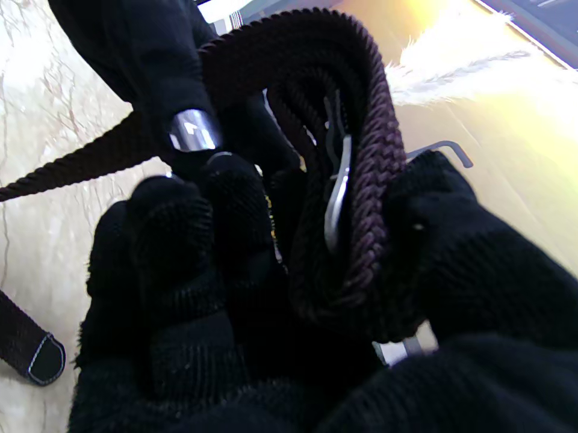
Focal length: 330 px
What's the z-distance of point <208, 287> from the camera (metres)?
Somewhere near 0.081 m.
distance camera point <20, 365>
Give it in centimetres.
Around 21.3 cm.
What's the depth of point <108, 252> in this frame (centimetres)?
The depth is 8.7 cm.
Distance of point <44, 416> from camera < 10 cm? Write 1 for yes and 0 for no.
0
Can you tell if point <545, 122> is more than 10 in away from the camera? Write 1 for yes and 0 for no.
1
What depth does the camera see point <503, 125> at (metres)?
About 0.509 m.
